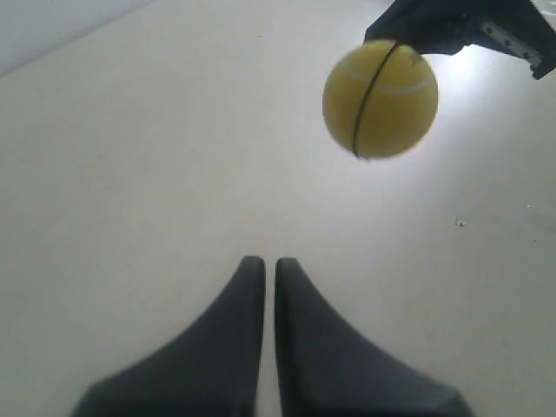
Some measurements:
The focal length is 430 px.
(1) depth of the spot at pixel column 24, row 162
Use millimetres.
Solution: Roughly 381 millimetres.
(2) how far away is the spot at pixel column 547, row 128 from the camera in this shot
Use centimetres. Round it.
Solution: Estimated at 56 centimetres.
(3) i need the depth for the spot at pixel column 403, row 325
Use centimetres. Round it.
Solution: 32 centimetres.
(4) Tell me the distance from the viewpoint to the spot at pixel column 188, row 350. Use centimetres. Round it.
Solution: 7 centimetres from the camera.
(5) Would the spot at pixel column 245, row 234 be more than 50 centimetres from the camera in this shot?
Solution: no
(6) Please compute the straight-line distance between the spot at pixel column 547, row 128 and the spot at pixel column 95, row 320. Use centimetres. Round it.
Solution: About 57 centimetres apart.
